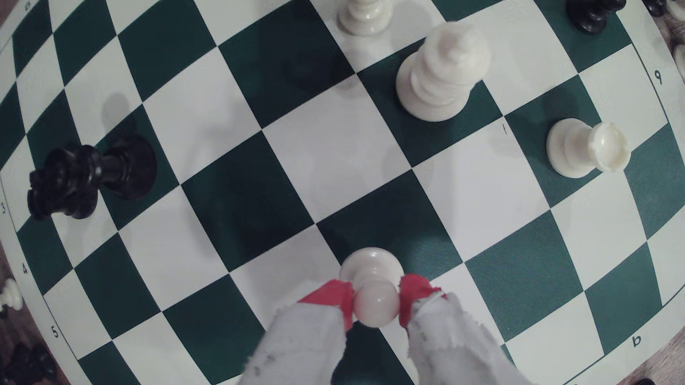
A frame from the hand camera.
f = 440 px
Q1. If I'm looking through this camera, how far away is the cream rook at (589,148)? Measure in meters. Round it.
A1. Estimated at 0.11 meters.

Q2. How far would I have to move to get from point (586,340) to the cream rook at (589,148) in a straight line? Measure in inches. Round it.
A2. Roughly 3 inches in a straight line.

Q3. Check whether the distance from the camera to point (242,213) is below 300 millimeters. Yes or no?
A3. yes

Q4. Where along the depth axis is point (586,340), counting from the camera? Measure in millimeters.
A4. It's about 143 millimeters away.

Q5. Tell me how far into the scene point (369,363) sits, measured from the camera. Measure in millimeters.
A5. About 147 millimeters from the camera.

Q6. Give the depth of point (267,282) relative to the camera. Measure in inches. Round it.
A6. 6 inches, roughly.

